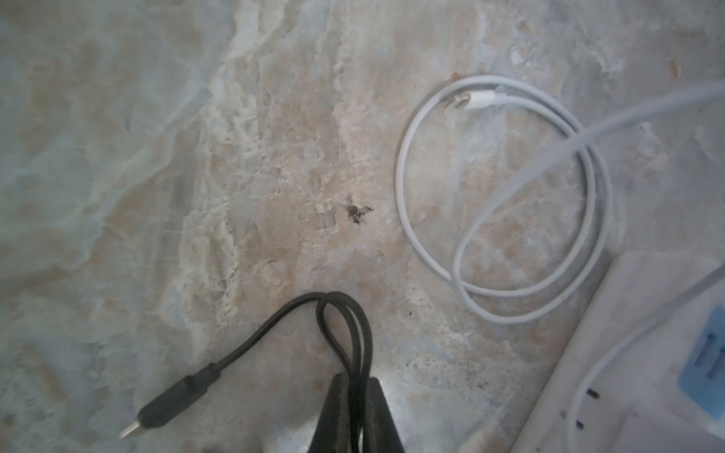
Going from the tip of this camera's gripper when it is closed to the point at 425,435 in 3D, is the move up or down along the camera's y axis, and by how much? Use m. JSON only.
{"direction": "down", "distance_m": 0.027}

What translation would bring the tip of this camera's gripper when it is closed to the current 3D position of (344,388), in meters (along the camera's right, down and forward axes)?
(-0.001, -0.005, -0.009)

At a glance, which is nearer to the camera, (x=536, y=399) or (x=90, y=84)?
(x=90, y=84)

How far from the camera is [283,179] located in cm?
9.0

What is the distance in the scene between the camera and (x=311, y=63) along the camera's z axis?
3.53 inches

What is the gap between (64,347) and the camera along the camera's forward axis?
0.079m

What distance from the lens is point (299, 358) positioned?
9.5 centimetres

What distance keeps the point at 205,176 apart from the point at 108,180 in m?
0.028

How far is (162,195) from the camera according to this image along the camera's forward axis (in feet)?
0.270

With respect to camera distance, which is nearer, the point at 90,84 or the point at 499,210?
the point at 90,84

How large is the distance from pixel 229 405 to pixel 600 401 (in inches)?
5.53

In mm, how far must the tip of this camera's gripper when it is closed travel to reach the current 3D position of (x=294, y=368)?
21

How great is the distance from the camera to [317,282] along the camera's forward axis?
0.310 feet

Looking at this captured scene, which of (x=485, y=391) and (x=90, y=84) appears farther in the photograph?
(x=485, y=391)

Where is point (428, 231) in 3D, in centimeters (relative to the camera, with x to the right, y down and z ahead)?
(3.2, -0.3, 10.3)

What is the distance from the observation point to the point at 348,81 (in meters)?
0.093

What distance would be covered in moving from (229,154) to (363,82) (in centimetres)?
5.4

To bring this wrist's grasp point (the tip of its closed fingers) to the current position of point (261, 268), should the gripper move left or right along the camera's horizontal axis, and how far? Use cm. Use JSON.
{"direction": "left", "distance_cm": 3.1}

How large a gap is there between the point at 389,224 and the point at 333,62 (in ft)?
0.194

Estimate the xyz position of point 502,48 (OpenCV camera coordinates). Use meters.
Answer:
(0.063, -0.075, 0.105)

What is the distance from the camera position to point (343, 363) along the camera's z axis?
0.097 m

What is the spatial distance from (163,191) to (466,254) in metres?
0.114

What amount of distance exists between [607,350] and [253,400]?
0.465 feet

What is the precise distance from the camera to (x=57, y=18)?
7.4cm

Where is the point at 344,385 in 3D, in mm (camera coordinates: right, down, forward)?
(-2, 46, 85)
